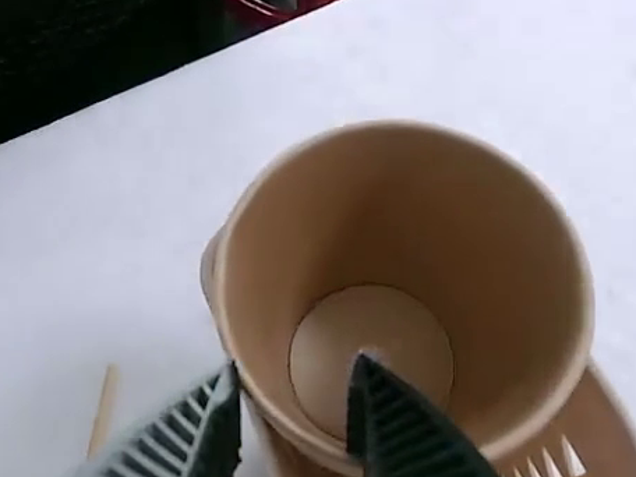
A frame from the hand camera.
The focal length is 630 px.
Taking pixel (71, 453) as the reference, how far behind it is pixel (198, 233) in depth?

roughly 52 mm

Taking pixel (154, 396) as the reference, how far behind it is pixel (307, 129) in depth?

roughly 68 mm

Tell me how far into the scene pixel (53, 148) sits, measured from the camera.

roughly 389 mm

